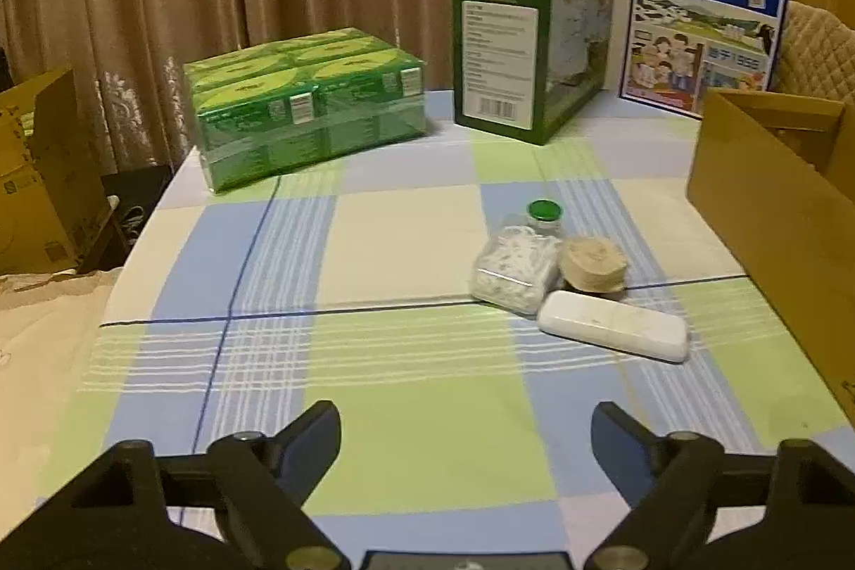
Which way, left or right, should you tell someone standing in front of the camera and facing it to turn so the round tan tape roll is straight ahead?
Left

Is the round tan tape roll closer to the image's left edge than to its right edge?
No

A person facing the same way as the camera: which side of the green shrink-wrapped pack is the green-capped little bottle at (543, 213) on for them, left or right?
Right

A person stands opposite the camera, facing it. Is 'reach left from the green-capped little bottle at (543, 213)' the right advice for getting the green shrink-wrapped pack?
No

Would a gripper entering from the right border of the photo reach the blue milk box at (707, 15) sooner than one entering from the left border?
Yes

